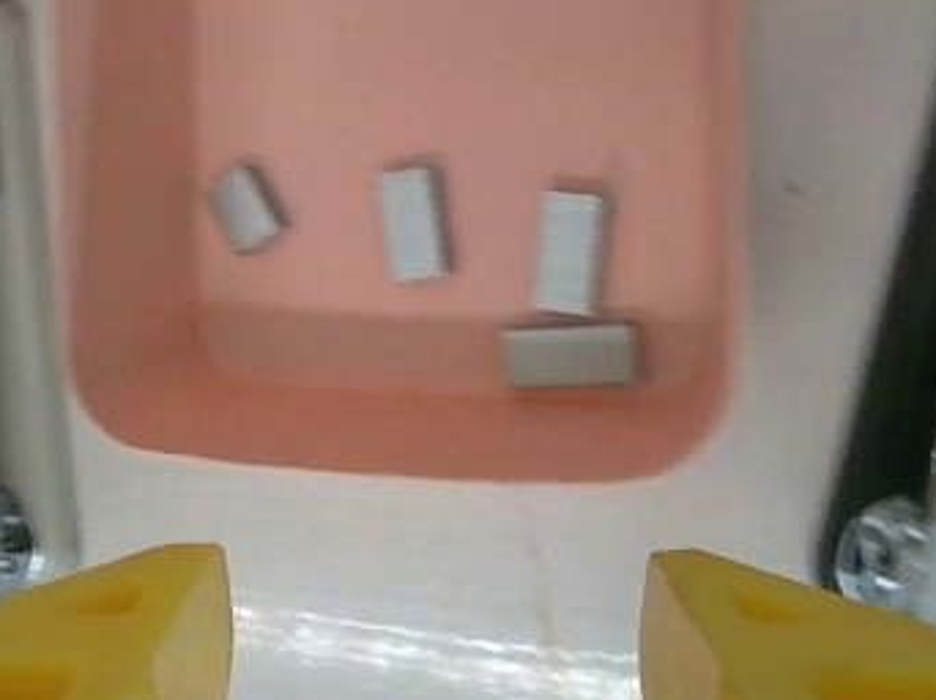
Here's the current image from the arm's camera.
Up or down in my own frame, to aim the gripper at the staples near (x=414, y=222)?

Down

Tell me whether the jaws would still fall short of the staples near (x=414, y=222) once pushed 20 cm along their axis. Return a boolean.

False

